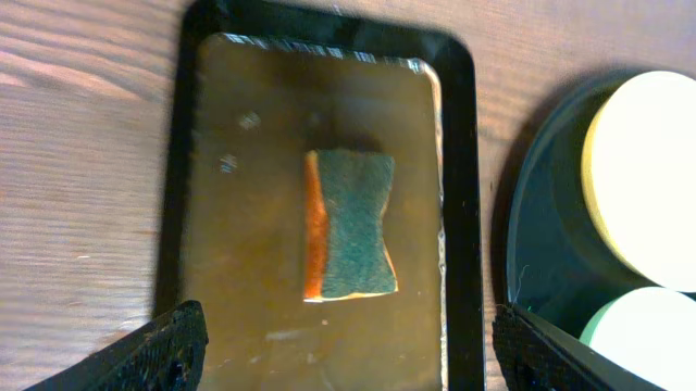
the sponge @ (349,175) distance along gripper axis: 12.8 centimeters
